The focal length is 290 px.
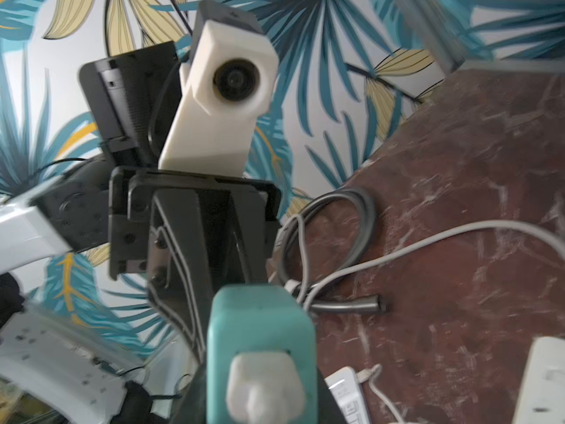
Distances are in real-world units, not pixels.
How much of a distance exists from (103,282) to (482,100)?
822 millimetres

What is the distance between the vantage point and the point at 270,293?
82 millimetres

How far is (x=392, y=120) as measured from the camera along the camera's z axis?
0.648 metres

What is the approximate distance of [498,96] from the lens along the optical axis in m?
0.442

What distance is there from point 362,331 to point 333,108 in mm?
412

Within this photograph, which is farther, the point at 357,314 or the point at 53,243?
the point at 357,314

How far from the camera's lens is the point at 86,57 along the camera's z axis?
498 mm

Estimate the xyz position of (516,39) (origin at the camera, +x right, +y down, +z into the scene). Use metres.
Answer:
(0.333, -0.232, 0.457)

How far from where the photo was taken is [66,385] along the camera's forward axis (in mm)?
363

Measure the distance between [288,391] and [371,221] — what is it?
1.355 feet

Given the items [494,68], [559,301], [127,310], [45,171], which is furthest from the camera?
[127,310]

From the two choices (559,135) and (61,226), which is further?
(559,135)

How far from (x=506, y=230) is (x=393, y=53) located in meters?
0.406

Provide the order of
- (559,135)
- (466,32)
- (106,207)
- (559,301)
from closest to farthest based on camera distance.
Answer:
1. (106,207)
2. (559,301)
3. (559,135)
4. (466,32)

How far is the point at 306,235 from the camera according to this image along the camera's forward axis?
59.8cm

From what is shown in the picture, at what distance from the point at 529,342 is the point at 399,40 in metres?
0.519

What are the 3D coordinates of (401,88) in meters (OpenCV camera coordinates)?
(0.237, -0.233, 0.623)

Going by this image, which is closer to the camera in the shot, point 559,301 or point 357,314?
point 559,301

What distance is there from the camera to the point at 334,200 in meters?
0.595

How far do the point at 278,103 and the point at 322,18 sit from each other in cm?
15.7

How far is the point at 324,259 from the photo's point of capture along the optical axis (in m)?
0.513

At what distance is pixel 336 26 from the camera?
0.557 metres

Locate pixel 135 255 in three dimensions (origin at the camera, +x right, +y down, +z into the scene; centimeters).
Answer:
(-8.7, 2.4, 16.5)
